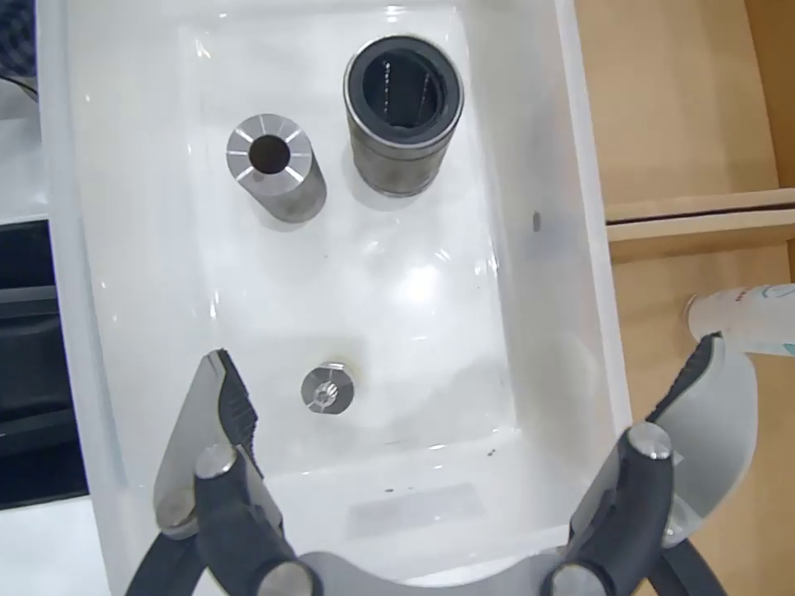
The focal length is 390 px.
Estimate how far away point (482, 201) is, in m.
0.244
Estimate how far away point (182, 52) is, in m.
0.216
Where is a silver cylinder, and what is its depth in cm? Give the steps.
Position in the image: (402, 89)
Endpoints: (348, 124), (462, 106)
Size in pixels = √((462 − 348)² + (124 − 106)²) = 115 px
Real size ≈ 4.9 cm
Distance from the camera = focal length × real size ÷ size in pixels = 390 × 4.9 ÷ 115 = 16.6 cm
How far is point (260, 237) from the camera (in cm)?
22.6
